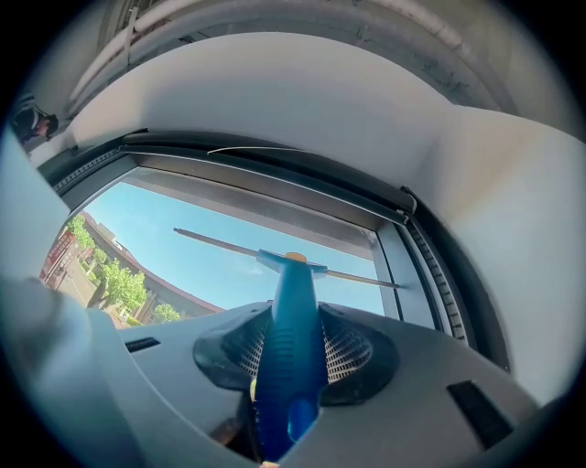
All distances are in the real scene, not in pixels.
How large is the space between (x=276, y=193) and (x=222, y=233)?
0.550 feet

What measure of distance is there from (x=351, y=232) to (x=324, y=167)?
0.190 m

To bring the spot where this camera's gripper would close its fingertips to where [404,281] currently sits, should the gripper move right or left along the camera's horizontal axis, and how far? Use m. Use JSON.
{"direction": "right", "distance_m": 0.182}

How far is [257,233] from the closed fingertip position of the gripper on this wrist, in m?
0.255

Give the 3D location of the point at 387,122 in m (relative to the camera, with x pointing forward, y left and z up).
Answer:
(0.218, -0.201, 0.248)

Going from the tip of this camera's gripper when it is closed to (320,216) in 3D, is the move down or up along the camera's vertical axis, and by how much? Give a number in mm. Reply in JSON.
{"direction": "up", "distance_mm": 100}

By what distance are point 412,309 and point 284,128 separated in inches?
16.71

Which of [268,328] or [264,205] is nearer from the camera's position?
[268,328]

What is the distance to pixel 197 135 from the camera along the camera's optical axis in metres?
0.211

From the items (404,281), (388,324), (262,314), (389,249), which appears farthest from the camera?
(389,249)

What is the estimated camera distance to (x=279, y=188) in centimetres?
27.8

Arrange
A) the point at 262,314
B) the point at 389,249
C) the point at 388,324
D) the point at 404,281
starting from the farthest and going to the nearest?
the point at 389,249
the point at 404,281
the point at 262,314
the point at 388,324

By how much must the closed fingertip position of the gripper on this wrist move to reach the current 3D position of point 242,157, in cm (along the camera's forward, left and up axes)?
(10.2, 8.5, 18.7)

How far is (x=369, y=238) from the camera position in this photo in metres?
0.330

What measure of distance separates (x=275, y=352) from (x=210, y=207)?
38.2cm

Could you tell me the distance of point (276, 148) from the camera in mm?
214

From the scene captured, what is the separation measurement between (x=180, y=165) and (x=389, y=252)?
0.523 m

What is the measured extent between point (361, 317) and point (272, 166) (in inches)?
9.02

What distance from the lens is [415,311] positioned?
0.142 metres

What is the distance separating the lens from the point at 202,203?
0.342 metres

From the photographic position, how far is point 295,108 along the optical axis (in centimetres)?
23.8

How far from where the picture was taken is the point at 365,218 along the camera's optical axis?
0.287 meters

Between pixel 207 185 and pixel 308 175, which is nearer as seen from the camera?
pixel 308 175

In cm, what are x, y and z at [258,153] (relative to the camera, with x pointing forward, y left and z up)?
(21.2, 6.4, 14.3)

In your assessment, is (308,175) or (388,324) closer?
(388,324)

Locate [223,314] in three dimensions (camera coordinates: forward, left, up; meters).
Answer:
(0.074, 0.046, -0.050)

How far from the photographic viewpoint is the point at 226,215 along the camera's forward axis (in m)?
0.342
